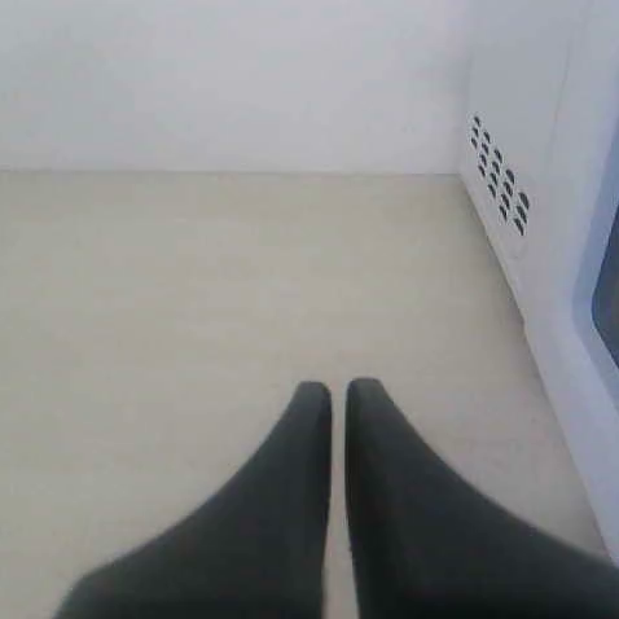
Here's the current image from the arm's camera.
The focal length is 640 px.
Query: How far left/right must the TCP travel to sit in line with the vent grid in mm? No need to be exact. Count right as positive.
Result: 115
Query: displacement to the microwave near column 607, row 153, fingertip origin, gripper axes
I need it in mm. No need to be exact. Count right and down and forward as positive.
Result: 118, -24, 187
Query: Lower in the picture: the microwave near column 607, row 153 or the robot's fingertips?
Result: the robot's fingertips
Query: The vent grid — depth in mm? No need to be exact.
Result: 468
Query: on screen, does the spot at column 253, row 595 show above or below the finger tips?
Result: below
